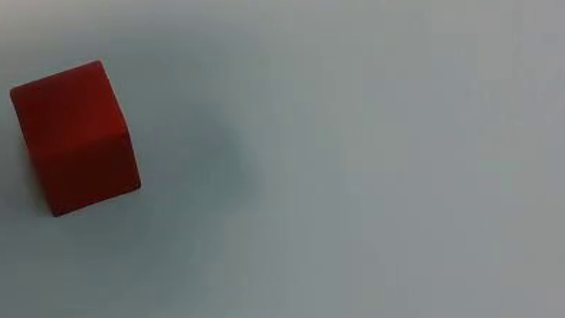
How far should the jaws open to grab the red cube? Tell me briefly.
Approximately 4.8 cm.

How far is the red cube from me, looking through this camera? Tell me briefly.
Somewhere near 42.1 cm.

